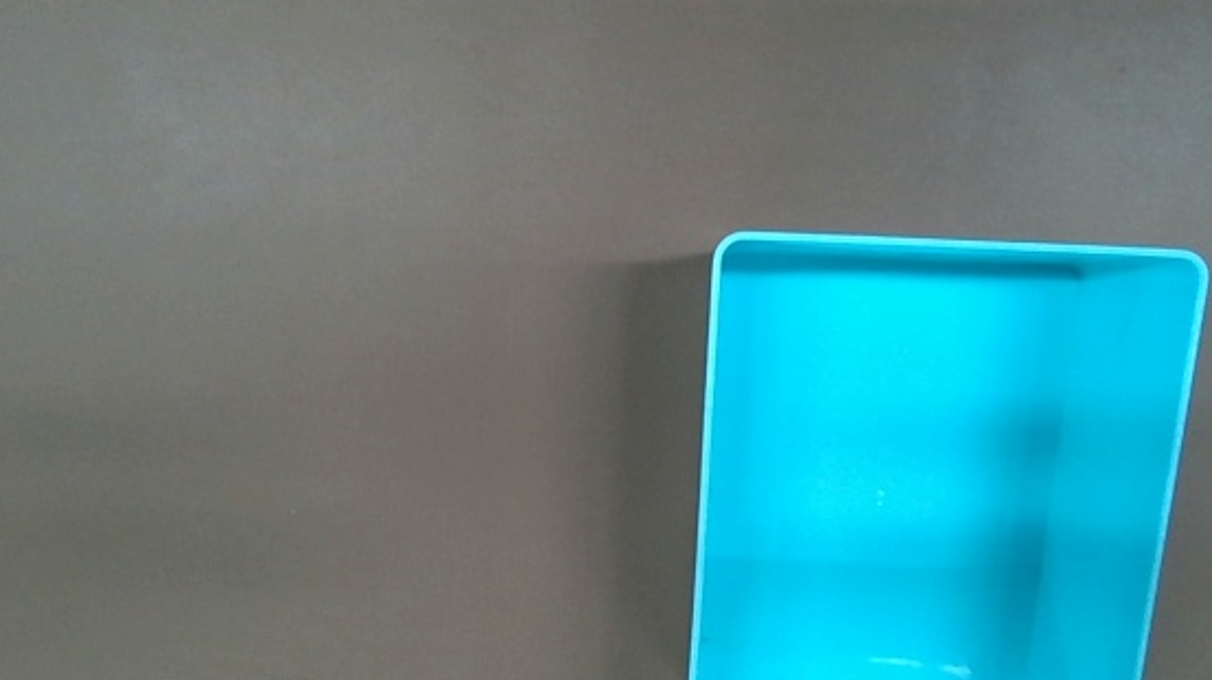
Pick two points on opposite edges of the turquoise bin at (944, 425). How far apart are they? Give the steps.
Real span ≈ 25.4 cm
Opposite edges: (700, 518), (1163, 545)
Apparent span = sqrt((1163 - 700)^2 + (545 - 518)^2) = 464 px
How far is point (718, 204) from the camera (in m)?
0.501
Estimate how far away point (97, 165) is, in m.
0.507
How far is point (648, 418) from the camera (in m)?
0.527
